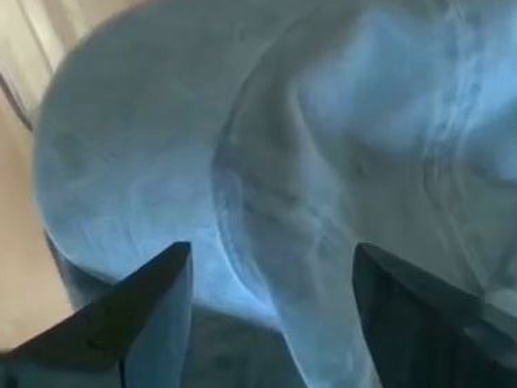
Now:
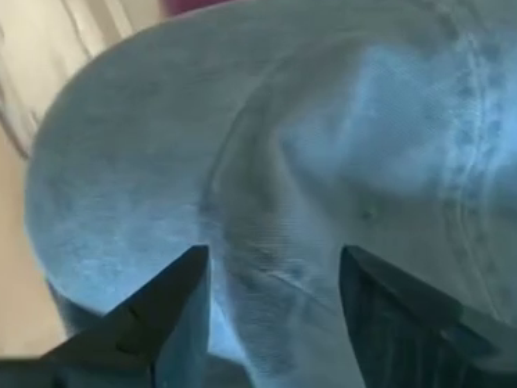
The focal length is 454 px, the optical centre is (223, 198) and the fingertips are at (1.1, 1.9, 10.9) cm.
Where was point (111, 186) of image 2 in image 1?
[124, 144]
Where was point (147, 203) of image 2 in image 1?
[160, 158]
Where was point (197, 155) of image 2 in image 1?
[211, 111]
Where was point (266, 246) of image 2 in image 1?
[290, 187]
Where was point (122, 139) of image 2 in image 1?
[130, 100]
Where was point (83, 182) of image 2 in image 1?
[96, 140]
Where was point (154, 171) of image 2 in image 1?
[168, 125]
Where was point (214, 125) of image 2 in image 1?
[225, 83]
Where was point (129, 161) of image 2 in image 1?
[143, 116]
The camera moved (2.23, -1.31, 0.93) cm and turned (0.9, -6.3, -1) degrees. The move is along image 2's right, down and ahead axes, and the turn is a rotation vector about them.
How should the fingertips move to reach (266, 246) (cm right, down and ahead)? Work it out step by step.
Same point in image 1: (290, 187)
Lens distortion: small
With the camera's turn undone = (290, 187) rotated by (-0.9, 6.3, 1) degrees = (342, 196)
Disparity in x = 342 - 266 = 76 px
Pixels from centre = 342 - 223 = 119 px
Depth = (focal length × move right - pixels from centre × move ahead) / disparity = (454 × 2.23 - 119 × 0.93) / 76 = (1012.42 - 110.67) / 76 = 901.75 / 76 = 11.9 cm
Right of the camera = (x - centre x) × depth / focal length = (266 - 223) × 11.9 / 454 = 1.1 cm
Down from the camera = (y - centre y) × depth / focal length = (246 - 198) × 11.9 / 454 = 1.3 cm
Offset = (right, down, depth) - fingertips = (1.1, 1.3, 11.9) - (1.1, 1.9, 10.9) = (0.0, -0.6, 1.0) cm
Between the fingers? maybe
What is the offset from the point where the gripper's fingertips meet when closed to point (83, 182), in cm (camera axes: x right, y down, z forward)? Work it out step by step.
Same point in image 1: (96, 140)
Lens distortion: small
With the camera's turn undone = (96, 140) rotated by (-0.9, 6.3, 1) degrees = (150, 147)
Disparity in x = 150 - 83 = 67 px
Pixels from centre = 150 - 223 = -73 px
Depth = (focal length × move right - pixels from centre × move ahead) / disparity = (454 × 2.23 - (-73) × 0.93) / 67 = (1012.42 - (-67.89)) / 67 = 1080.31 / 67 = 16.1 cm
Right of the camera = (x - centre x) × depth / focal length = (83 - 223) × 16.1 / 454 = -5.0 cm
Down from the camera = (y - centre y) × depth / focal length = (182 - 198) × 16.1 / 454 = -0.6 cm
Offset = (right, down, depth) - fingertips = (-5.0, -0.6, 16.1) - (1.1, 1.9, 10.9) = (-6.1, -2.5, 5.2) cm
Between the fingers? no
